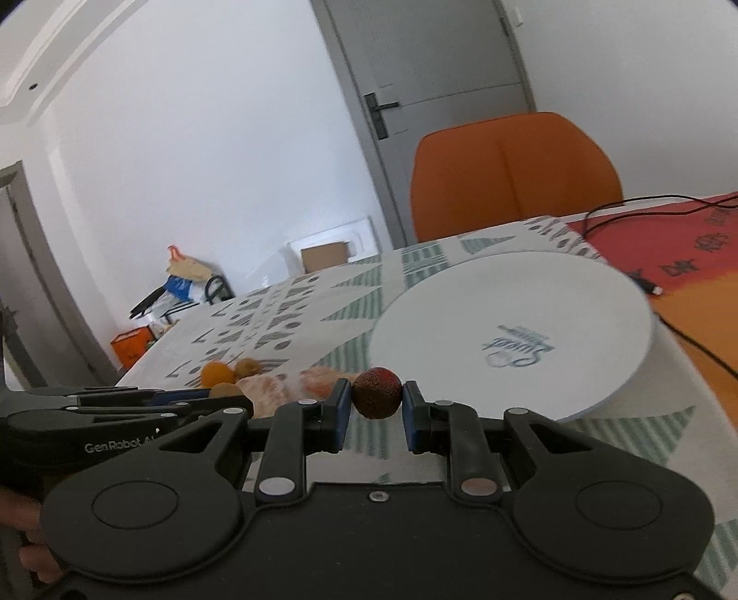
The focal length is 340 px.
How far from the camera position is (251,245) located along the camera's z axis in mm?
1811

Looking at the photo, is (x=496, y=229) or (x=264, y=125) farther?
(x=264, y=125)

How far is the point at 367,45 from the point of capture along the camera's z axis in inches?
50.68

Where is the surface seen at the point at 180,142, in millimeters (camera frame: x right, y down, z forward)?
(-1116, -909, 1542)

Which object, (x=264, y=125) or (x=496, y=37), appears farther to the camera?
(x=264, y=125)

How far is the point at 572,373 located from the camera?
0.199 meters

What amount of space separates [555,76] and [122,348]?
3.133 m

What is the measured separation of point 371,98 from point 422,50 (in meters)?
0.350

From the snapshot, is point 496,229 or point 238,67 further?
point 238,67

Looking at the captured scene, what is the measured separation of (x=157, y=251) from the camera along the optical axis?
73.07 inches

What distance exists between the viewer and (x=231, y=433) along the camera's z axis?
7.5 centimetres

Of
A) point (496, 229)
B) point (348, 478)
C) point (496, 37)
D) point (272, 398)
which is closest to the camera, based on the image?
point (348, 478)

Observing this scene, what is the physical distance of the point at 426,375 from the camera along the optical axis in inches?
9.46

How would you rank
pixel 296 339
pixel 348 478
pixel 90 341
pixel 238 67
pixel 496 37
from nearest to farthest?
pixel 348 478
pixel 296 339
pixel 496 37
pixel 238 67
pixel 90 341

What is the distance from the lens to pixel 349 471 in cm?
19.8

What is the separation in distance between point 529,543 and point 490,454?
28 mm

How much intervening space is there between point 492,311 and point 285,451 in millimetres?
251

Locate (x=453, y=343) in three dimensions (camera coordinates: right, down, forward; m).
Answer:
(0.059, 0.031, 0.273)

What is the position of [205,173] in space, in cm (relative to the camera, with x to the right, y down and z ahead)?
(-96.1, -72.3, 162.8)

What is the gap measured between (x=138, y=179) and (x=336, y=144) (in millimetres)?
1281

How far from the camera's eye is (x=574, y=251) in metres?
0.325

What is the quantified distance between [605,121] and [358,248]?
1293 millimetres

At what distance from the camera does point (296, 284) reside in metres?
0.531
